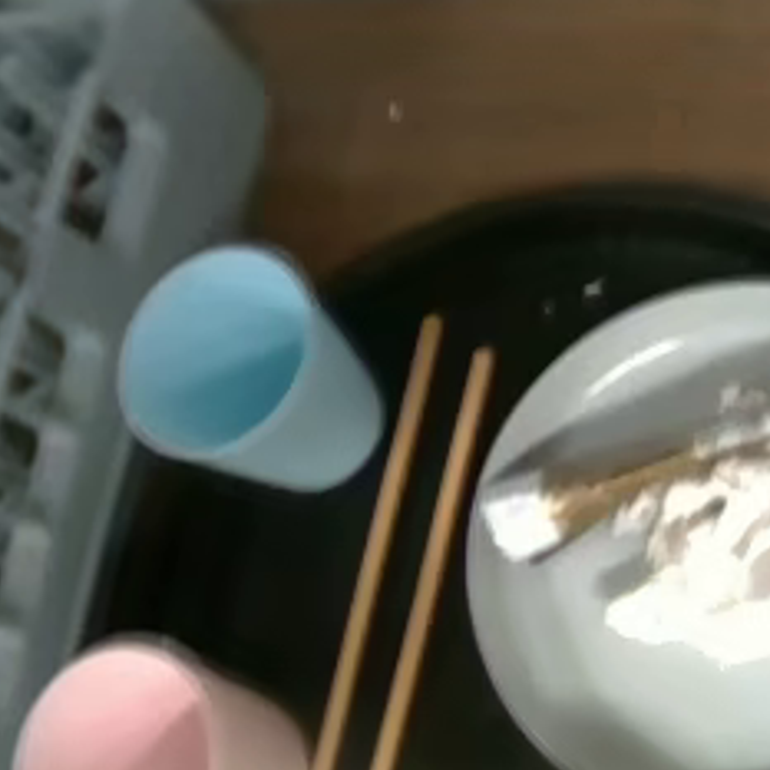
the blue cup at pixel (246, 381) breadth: 9.6 cm
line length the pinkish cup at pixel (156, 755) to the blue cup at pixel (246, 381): 14.1 cm
